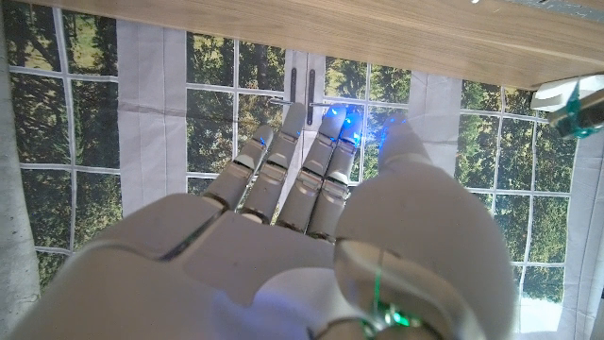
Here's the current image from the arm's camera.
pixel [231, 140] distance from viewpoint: 52.2 centimetres
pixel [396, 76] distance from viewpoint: 54.8 centimetres
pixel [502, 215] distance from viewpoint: 61.1 centimetres
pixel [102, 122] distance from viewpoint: 49.4 centimetres
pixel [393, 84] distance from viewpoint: 54.8 centimetres
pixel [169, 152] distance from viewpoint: 51.4 centimetres
